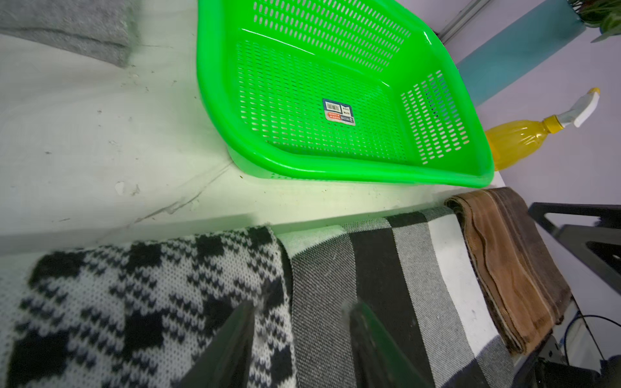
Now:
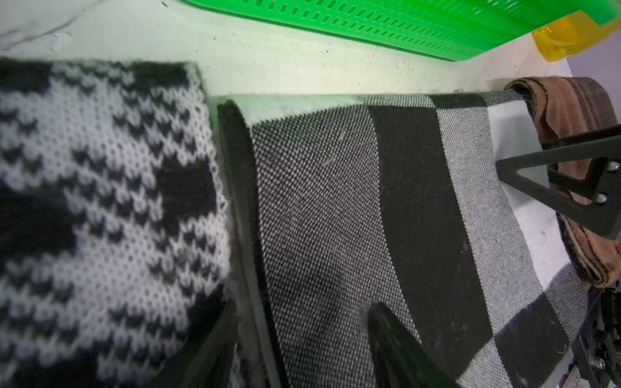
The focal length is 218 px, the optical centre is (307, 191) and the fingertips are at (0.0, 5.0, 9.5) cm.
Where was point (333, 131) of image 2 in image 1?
[330, 254]
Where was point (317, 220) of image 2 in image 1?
[320, 305]
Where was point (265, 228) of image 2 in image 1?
[294, 312]
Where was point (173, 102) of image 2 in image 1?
[267, 252]
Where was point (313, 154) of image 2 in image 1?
[320, 270]
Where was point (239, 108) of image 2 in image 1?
[284, 247]
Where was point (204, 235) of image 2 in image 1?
[278, 316]
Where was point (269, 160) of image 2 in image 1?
[299, 276]
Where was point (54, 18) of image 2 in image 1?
[192, 193]
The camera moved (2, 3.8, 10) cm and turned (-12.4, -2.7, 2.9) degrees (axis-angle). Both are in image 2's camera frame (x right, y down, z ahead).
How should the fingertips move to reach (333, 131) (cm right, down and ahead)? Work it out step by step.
Match in image 1: (330, 254)
Lens distortion: small, but non-square pixels can throw off triangulation
Depth: about 11.5 cm
Right of the camera: about 1.4 cm
Down from the camera: about -3.0 cm
Offset = (right, down, depth) - fingertips = (1.4, -3.0, 11.5) - (0.0, 5.0, 9.5) = (1.4, -8.0, 2.0) cm
Between the fingers? no
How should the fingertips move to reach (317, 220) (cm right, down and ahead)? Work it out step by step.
Match in image 1: (320, 305)
Lens distortion: small, but non-square pixels can throw off triangulation
Depth: about 10.7 cm
Right of the camera = (x - centre x) * depth / focal length = (317 - 307) * 10.7 / 218 = 0.5 cm
Down from the camera = (y - centre y) * depth / focal length = (220 - 191) * 10.7 / 218 = 1.4 cm
Offset = (right, down, depth) - fingertips = (0.5, 1.4, 10.7) - (0.0, 5.0, 9.5) = (0.5, -3.6, 1.2) cm
Between the fingers? no
